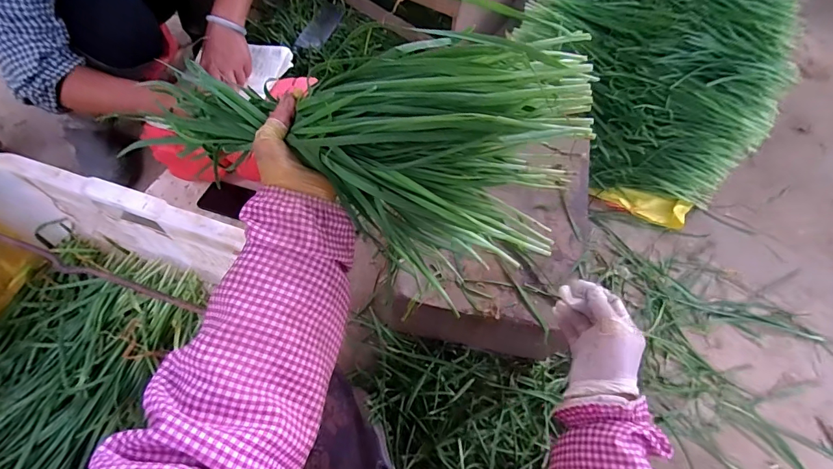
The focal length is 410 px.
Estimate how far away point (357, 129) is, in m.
0.337
